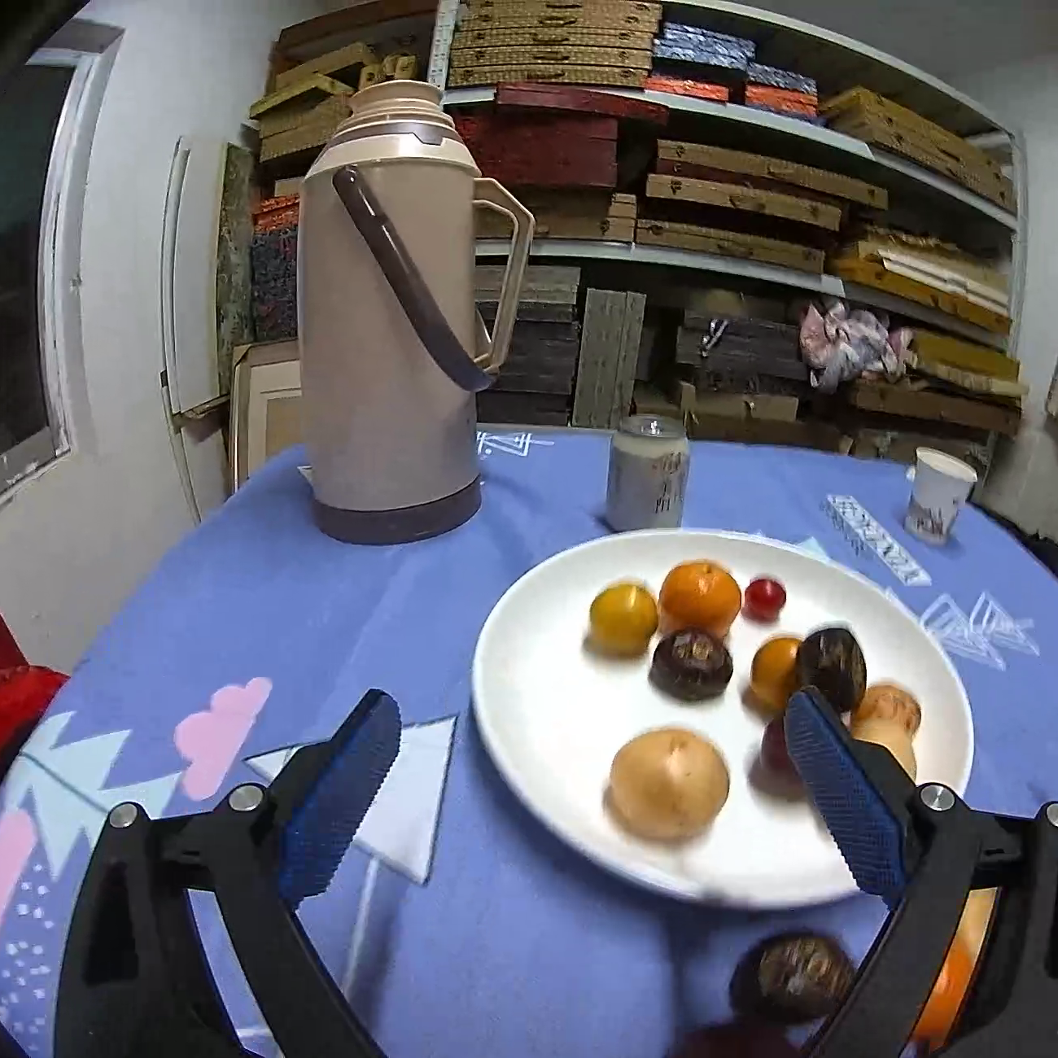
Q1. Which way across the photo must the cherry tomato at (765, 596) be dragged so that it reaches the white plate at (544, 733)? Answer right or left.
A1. left

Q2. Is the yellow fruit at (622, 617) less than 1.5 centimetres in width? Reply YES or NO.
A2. NO

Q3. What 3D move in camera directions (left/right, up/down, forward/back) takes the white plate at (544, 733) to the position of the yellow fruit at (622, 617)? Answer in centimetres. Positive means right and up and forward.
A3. (+3.8, +4.9, +4.0)

